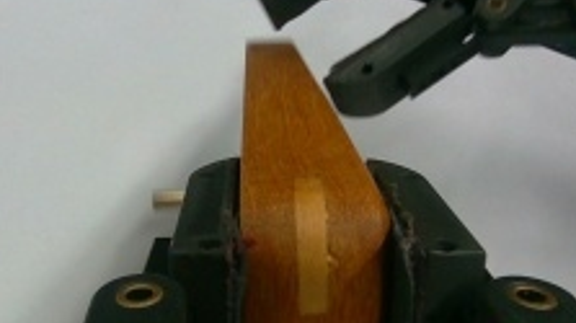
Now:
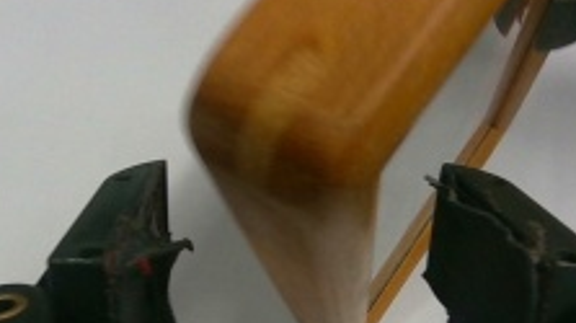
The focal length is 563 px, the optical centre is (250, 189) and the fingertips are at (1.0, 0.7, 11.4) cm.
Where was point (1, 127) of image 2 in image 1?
[38, 163]
